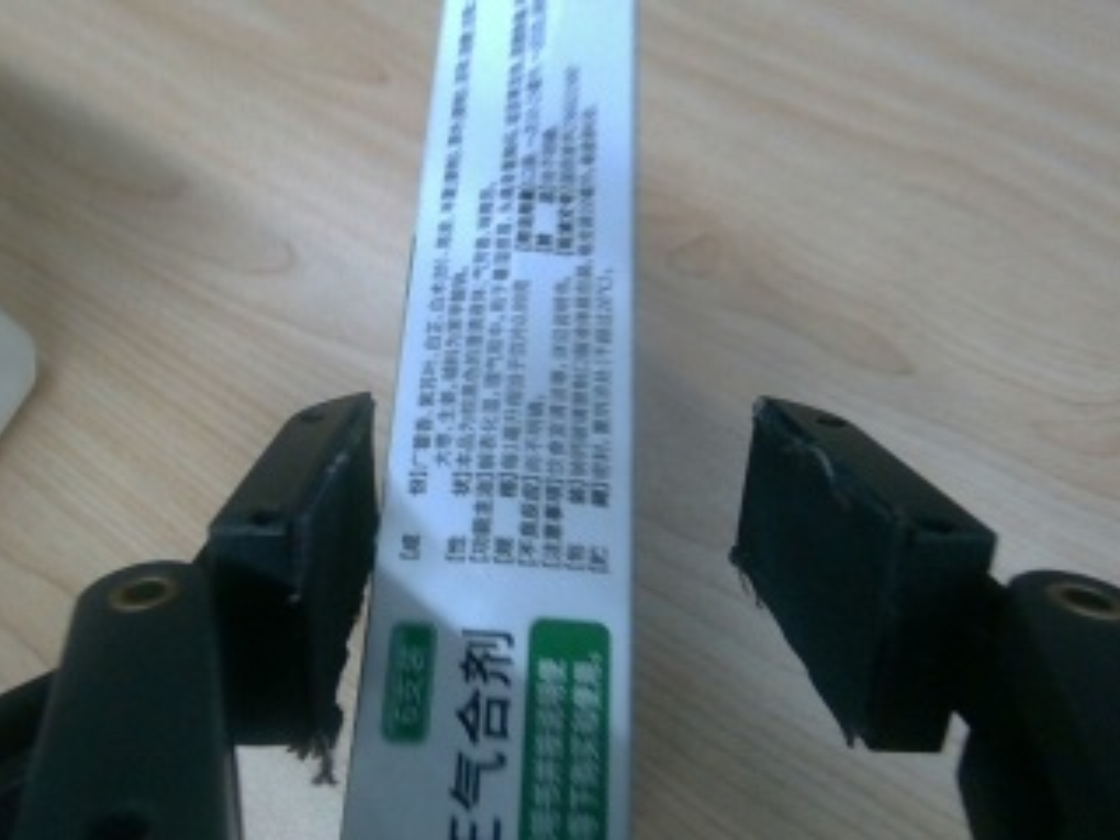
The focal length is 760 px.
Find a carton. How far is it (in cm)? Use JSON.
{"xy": [516, 404], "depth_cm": 8.4}
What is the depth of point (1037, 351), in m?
0.182
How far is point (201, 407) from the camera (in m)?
0.189
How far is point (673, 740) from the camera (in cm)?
15.7
